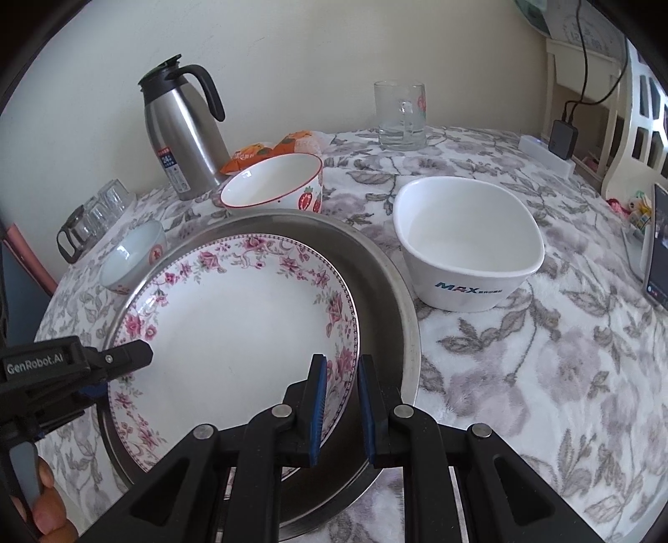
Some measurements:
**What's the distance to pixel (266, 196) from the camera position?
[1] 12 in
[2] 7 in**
1

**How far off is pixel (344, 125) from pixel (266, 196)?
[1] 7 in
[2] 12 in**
2

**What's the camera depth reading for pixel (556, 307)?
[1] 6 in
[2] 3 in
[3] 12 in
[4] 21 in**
1

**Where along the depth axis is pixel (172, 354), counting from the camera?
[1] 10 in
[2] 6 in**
2

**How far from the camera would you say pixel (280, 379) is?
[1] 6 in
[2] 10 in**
1

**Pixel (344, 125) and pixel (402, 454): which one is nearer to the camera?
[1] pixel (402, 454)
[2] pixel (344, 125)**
1

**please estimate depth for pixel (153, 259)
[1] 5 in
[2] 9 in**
2

